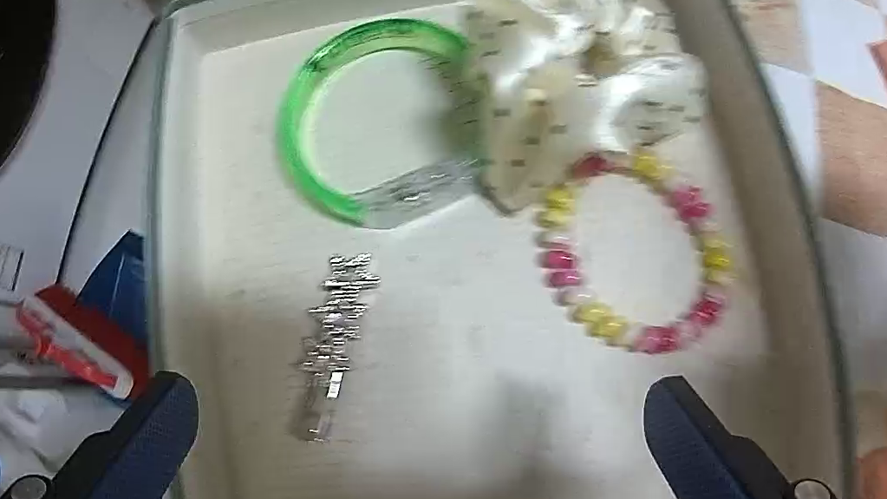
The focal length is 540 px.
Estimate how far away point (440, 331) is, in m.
0.170
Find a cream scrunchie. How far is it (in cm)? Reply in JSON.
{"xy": [573, 73], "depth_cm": 14.0}
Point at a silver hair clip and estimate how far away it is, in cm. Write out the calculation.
Position in the image: (329, 345)
Endpoints: (297, 435), (357, 254)
Size in the image = sqrt((357 - 297)**2 + (435 - 254)**2) = 191 px
Actual size ~ 6.4 cm
Depth = focal length * actual size / size in the image = 540 * 6.4 / 191 = 18.1 cm
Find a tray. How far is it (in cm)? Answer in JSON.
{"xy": [771, 150], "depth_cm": 15.1}
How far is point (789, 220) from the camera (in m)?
0.146
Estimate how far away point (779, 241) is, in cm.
15.1
